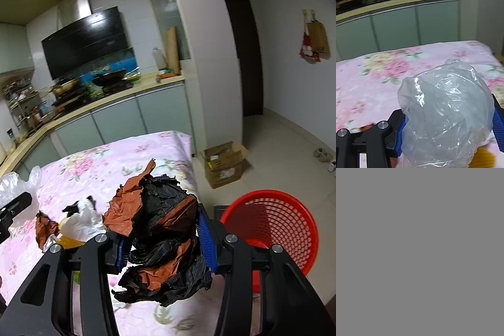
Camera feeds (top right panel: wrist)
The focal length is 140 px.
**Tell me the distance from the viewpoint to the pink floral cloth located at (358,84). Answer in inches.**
16.2

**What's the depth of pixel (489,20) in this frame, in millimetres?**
942

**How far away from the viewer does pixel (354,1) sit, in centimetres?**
102.0

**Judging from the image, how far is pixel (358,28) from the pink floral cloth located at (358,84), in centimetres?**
80.9

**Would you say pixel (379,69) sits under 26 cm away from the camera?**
no

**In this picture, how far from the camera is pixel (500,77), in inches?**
13.7

